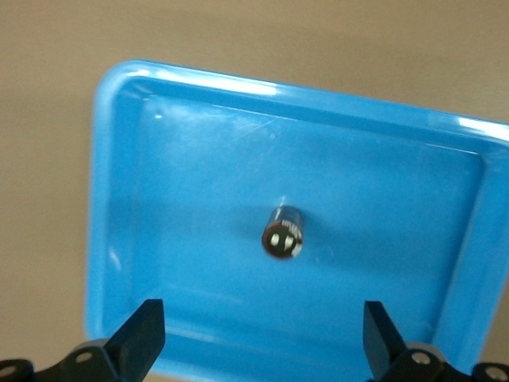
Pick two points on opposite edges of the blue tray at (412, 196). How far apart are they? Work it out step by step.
True size ≈ 33.4 cm
Edges: (90, 207), (504, 280)
Apparent size = √((504 − 90)² + (280 − 207)²) = 420 px
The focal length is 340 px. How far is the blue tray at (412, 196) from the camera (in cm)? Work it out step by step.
Depth = focal length × true size ÷ apparent size = 340 × 33.4 ÷ 420 = 27.0 cm
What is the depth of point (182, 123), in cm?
28.4
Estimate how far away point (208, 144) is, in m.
0.287
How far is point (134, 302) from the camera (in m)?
0.324
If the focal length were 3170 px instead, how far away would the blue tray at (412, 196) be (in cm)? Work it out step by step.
Depth = focal length × true size ÷ apparent size = 3170 × 33.4 ÷ 420 = 252.1 cm
